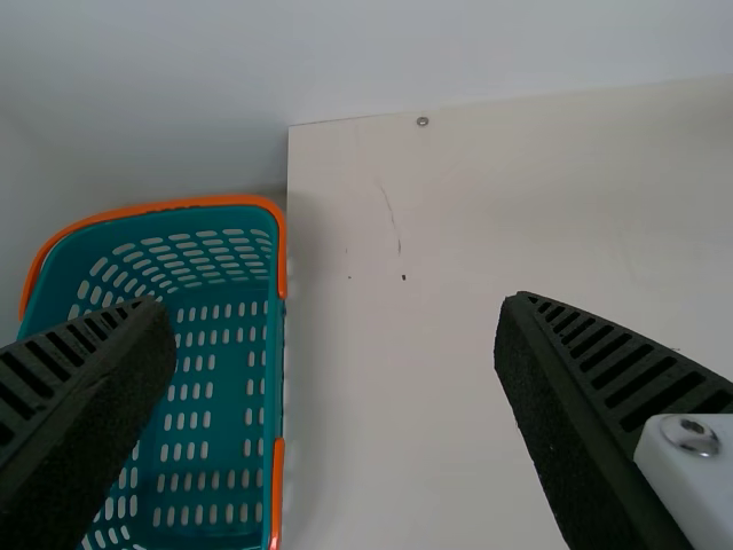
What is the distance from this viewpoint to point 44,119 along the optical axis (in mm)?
556

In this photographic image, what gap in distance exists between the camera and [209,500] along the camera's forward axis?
0.550 metres

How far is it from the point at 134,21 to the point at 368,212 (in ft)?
1.014

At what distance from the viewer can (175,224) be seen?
53.2cm

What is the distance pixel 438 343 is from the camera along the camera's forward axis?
448 millimetres

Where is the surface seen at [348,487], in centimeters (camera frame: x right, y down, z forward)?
(-1.6, 19.9, 40.3)

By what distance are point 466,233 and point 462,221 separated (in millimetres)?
15

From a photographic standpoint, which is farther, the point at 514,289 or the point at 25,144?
the point at 25,144

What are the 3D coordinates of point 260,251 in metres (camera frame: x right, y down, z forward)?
(-0.137, -0.021, 0.579)

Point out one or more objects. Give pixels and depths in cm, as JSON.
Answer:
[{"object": "teal basket", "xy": [219, 377], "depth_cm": 61.3}]

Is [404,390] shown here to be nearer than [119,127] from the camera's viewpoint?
Yes

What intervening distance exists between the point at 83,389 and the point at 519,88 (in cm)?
57.4

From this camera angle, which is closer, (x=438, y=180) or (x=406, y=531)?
(x=406, y=531)

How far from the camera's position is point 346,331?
0.464m

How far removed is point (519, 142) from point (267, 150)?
33.7cm

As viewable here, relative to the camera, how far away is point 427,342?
1.476 ft

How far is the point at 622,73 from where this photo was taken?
20.77 inches

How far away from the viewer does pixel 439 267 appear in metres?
0.482
